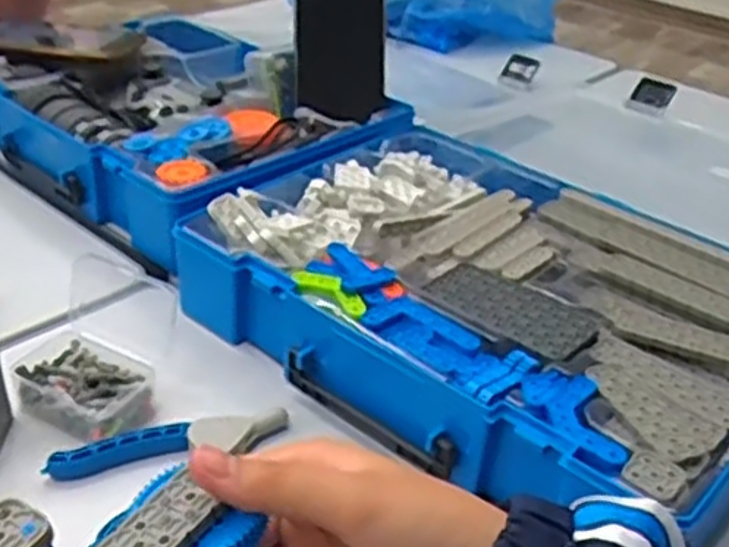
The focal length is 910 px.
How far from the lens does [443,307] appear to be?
1.784ft

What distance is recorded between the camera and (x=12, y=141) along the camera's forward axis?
30.14 inches

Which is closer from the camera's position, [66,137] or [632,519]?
[632,519]

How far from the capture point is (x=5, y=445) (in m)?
0.520

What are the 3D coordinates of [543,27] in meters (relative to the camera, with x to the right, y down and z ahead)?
(0.241, -0.332, 1.229)

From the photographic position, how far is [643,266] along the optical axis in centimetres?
59.5

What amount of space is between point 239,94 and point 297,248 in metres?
0.291

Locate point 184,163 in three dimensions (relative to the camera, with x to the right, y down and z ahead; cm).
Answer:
(-13.4, -8.1, 67.4)

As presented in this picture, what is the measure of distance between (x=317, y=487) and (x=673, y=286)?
0.336 meters

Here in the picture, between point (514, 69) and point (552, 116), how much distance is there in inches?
4.23

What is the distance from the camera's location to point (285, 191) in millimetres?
663

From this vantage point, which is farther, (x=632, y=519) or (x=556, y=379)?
(x=556, y=379)

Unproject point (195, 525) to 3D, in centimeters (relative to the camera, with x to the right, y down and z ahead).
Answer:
(-6.0, 8.9, 32.2)

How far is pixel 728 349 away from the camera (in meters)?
0.521

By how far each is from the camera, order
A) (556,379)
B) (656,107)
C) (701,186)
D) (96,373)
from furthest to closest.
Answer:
(656,107)
(701,186)
(96,373)
(556,379)

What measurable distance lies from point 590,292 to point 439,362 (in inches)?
5.51

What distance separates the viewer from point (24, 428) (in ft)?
1.730

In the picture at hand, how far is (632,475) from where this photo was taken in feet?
1.413

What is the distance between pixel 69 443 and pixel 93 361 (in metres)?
0.054

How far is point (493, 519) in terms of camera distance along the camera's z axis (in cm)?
34.3

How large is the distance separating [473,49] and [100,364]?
745 millimetres

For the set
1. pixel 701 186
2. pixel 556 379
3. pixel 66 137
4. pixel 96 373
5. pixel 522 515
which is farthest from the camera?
pixel 701 186
